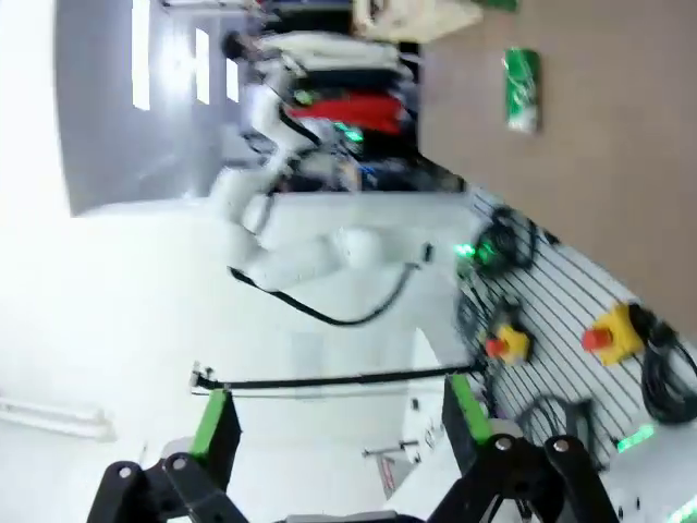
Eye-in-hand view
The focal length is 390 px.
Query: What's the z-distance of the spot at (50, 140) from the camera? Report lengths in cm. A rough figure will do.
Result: 155 cm.
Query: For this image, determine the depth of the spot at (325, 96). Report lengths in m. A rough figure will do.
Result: 2.02 m.
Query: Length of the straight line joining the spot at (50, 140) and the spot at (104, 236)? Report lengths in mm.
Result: 625 mm.
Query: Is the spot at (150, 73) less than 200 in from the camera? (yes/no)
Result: Yes.
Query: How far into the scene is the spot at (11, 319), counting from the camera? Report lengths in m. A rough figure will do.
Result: 1.87 m.
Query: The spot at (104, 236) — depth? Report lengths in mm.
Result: 1778 mm.
